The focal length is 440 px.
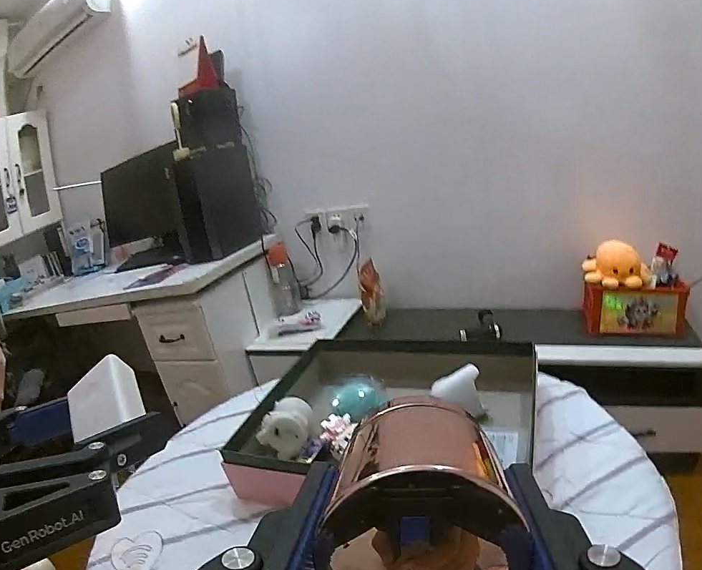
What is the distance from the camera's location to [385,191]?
60.00 inches

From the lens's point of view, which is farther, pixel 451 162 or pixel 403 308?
pixel 403 308

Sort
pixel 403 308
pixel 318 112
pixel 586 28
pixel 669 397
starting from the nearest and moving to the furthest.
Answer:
1. pixel 669 397
2. pixel 586 28
3. pixel 318 112
4. pixel 403 308

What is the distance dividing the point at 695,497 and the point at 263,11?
2.233 metres

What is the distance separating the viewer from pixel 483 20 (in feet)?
3.983

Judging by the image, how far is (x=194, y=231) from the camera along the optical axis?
143.2cm

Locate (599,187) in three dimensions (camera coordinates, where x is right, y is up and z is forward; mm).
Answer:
(787, 354, 1259)

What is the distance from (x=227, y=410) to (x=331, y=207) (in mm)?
1144

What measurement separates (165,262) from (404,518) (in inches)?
66.70

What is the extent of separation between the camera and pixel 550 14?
1128mm

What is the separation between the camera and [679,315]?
1.079m

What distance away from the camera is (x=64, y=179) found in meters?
2.088

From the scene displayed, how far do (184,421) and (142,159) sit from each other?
3.451 ft

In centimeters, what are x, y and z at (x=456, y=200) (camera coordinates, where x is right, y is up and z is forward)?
(34.7, 29.2, 144.6)

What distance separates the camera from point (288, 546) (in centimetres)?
7.5

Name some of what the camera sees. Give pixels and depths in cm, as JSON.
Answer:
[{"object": "orange plush", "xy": [615, 262], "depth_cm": 113.0}, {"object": "low black-and-white cabinet", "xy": [626, 355], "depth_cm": 105.6}, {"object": "shiny rose-gold cylindrical cup", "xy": [418, 490], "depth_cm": 7.8}]

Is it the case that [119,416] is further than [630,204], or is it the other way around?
[630,204]

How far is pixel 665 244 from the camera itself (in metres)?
1.221
